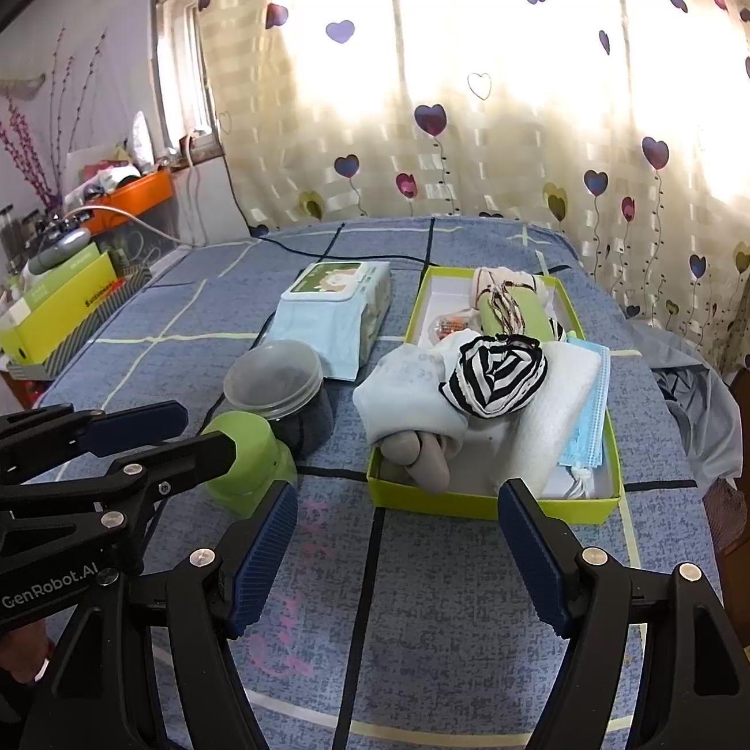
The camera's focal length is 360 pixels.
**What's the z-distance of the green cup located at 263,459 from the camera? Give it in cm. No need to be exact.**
Approximately 18 cm.

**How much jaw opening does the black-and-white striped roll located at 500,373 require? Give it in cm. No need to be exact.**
Around 5 cm, I'd say.

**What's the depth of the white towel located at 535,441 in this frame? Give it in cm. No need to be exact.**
Approximately 19 cm.

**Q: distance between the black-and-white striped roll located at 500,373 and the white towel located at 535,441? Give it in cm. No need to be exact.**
Roughly 4 cm in a straight line.

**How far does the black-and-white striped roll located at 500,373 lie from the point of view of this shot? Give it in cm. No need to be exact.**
Roughly 20 cm from the viewpoint.

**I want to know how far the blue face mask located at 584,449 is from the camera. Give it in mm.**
The camera is 205 mm from the blue face mask located at 584,449.

